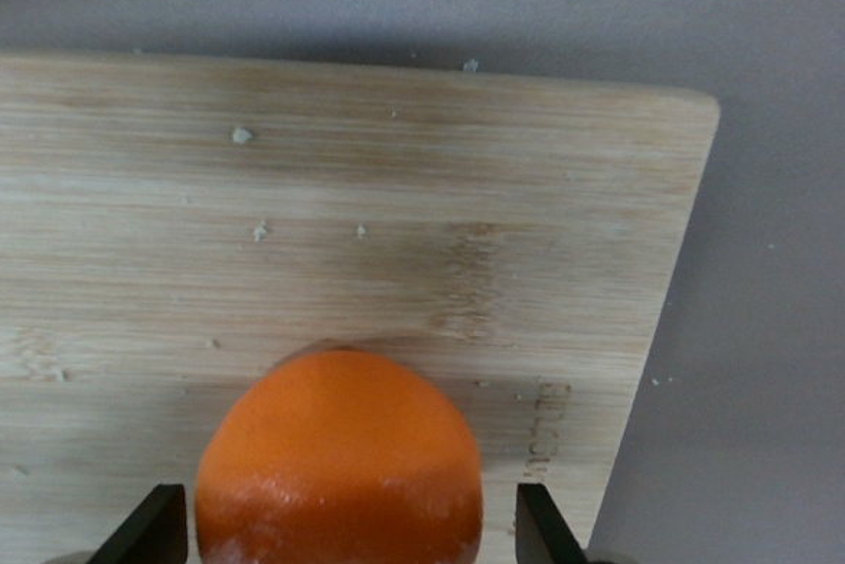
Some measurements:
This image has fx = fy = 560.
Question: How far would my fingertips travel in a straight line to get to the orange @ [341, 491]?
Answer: Approximately 48 mm.

